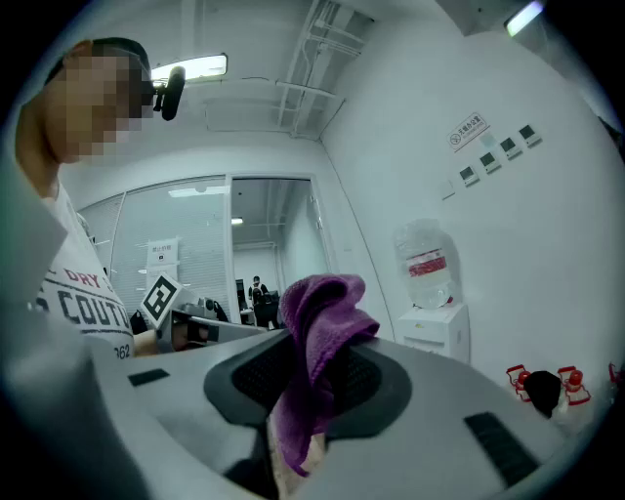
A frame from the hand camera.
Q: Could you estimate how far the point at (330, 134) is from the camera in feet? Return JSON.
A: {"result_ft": 5.2}
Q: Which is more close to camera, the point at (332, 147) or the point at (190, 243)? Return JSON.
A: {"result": "point at (190, 243)"}
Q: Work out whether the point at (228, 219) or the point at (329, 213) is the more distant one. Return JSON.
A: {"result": "point at (329, 213)"}
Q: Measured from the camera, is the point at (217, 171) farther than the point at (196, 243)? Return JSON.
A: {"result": true}
